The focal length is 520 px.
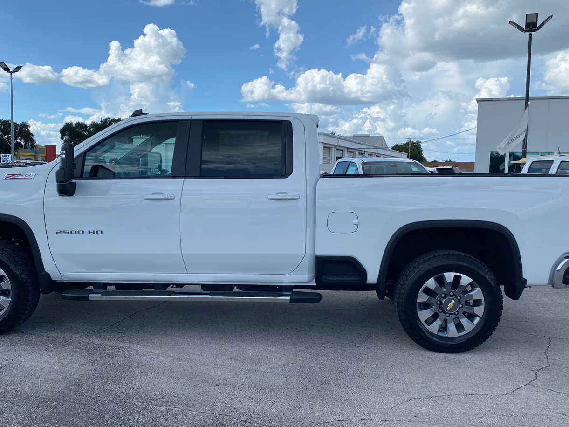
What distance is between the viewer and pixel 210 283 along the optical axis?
4.64 metres

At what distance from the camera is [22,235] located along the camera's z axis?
15.8 ft

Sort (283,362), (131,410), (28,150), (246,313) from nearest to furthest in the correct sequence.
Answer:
(131,410) < (283,362) < (246,313) < (28,150)

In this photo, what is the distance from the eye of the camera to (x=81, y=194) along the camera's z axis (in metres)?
4.52

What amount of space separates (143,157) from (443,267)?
2778mm

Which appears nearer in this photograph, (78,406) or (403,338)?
(78,406)

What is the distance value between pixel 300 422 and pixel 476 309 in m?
1.99

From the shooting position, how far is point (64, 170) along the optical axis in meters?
4.31

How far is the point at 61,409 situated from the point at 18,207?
6.62 feet

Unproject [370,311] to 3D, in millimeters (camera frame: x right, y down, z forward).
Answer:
(968, 1106, 5976)

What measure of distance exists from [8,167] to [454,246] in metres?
4.20

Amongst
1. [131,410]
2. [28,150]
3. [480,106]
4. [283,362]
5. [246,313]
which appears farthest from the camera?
[28,150]

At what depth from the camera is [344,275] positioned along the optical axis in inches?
180

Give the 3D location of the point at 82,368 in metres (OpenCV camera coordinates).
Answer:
(-1.60, 1.23, 4.03)

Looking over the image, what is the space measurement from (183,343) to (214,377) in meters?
0.83

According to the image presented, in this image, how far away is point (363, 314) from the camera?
5813 millimetres

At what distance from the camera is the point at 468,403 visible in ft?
11.9

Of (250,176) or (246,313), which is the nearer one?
(250,176)

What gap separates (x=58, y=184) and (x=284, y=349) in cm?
243

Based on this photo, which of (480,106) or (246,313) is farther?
(480,106)

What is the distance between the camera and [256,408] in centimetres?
347

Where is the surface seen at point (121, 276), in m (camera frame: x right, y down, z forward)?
(-1.48, 0.57, 4.64)

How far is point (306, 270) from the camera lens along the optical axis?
15.1 feet
